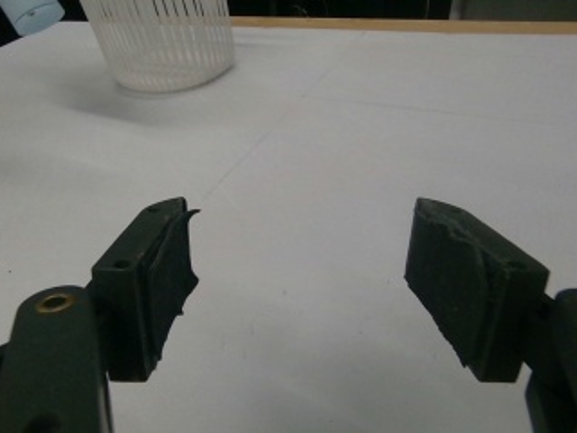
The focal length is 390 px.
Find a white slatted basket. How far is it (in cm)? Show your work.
Position in the image: (166, 40)
Edge pixels: (100, 46), (233, 46)
Apparent size = 233 − 100 = 133 px
Actual size ≈ 11.7 cm
Depth = focal length × actual size / apparent size = 390 × 11.7 / 133 = 34.3 cm
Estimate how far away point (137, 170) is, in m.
0.266
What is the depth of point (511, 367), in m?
0.075
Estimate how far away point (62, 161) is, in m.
0.291
